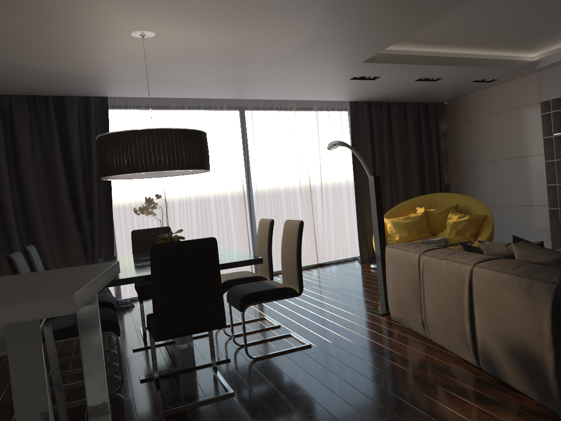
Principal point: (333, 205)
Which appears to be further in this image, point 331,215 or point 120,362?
point 331,215

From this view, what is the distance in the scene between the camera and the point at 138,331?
4.59 m

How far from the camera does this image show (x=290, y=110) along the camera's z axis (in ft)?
24.0

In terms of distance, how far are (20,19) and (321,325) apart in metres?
3.20

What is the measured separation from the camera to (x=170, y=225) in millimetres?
6397

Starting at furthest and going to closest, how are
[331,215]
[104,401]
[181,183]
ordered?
[331,215], [181,183], [104,401]

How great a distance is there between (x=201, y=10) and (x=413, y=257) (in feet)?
7.63

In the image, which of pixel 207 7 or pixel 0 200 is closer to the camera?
pixel 207 7

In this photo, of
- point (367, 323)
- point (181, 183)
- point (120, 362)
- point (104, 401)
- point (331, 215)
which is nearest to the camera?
point (104, 401)

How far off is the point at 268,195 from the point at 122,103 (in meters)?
2.30

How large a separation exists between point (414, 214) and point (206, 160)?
335cm

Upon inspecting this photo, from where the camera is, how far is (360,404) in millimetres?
2618

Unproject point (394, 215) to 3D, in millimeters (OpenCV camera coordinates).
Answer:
(829, 129, 6588)

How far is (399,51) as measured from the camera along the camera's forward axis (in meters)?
5.50

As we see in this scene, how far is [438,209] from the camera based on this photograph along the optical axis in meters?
6.29

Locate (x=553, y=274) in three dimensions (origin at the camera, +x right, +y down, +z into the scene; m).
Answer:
(1.05, 0.33, 2.30)

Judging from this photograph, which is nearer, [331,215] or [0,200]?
[0,200]

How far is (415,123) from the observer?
326 inches

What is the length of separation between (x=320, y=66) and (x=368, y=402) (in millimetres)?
3606

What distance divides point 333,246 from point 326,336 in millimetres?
3834

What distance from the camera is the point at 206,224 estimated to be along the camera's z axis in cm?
664

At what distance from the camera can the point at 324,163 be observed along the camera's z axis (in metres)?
7.64

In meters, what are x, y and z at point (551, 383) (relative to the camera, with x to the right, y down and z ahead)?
(1.02, 0.83, 2.25)
